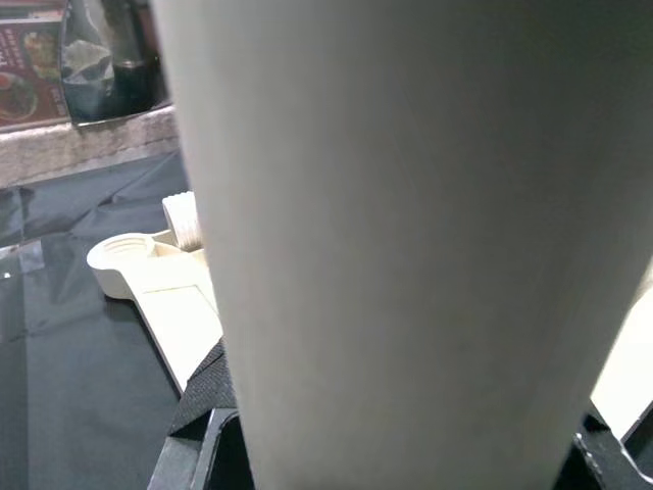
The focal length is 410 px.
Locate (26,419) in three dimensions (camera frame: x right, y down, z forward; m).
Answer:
(-0.186, 0.109, 0.256)

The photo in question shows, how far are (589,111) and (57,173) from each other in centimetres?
102.9

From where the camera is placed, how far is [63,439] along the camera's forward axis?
243 millimetres

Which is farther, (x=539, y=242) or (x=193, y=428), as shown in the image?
(x=193, y=428)

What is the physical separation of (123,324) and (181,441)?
0.968 ft

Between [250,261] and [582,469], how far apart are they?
0.059 m

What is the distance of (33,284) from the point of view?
0.374 meters

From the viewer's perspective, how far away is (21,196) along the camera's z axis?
552 millimetres

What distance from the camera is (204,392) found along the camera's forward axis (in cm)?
7.2

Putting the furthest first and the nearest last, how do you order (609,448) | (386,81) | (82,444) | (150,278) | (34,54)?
(34,54), (150,278), (82,444), (609,448), (386,81)

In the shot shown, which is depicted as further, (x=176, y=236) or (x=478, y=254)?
(x=176, y=236)

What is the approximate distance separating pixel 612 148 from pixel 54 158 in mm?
1026

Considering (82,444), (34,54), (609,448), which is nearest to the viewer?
(609,448)

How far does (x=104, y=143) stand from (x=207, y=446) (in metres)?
0.985

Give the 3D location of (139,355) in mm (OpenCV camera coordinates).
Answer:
(-135, 81, 296)

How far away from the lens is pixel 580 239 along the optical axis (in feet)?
0.135

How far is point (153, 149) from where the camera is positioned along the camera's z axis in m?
0.950

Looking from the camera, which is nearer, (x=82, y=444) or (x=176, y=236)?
(x=82, y=444)

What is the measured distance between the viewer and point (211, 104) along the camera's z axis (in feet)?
0.130

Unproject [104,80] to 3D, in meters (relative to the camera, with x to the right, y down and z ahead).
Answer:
(-0.473, -0.345, 0.876)

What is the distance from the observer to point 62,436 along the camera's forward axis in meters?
0.245

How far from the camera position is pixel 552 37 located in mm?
33

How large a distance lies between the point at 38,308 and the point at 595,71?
0.413 metres
